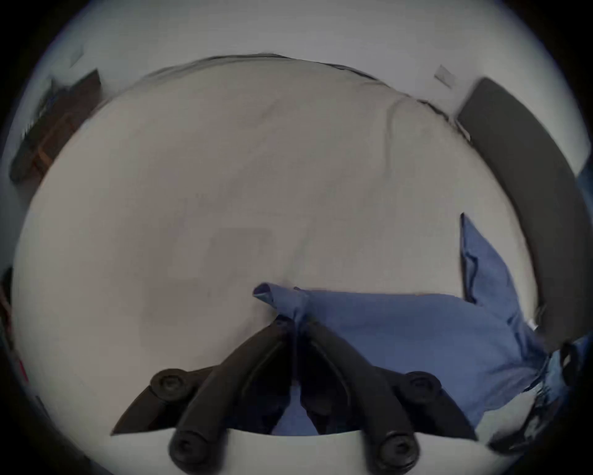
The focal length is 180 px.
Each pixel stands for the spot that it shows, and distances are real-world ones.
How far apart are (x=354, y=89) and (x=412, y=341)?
25.31 inches

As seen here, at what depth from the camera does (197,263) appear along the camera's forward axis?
11.8cm

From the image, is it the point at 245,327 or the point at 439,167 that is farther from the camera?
the point at 439,167

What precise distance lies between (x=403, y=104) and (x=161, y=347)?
0.91 m

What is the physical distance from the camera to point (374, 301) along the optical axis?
133 mm

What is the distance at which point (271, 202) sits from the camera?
0.15 meters

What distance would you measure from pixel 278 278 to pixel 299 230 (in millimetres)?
44

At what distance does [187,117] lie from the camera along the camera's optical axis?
20.4 cm

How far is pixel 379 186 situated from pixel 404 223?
2.16 inches

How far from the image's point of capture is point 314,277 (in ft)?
0.43

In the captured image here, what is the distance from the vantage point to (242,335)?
0.10 m

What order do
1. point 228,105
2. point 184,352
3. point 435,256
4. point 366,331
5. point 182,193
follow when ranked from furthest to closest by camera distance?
point 228,105 > point 435,256 > point 182,193 > point 366,331 > point 184,352

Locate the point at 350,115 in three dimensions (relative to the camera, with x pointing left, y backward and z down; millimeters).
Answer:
(-105, -278, -238)

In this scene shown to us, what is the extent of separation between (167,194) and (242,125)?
142 millimetres

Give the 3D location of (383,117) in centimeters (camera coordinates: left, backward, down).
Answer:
(-21.1, -32.6, -29.4)

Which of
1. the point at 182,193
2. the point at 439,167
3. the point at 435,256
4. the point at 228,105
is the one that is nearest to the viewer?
the point at 182,193

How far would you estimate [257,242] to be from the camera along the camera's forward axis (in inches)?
5.32

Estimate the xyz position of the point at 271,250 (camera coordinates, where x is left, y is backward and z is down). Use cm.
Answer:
(2.0, -13.4, 1.0)

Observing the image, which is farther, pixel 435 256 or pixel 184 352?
pixel 435 256

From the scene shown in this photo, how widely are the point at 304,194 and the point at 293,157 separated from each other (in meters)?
0.06

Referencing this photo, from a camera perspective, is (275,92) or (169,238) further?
(275,92)

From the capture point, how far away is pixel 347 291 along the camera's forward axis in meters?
0.13

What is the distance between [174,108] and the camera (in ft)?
0.71
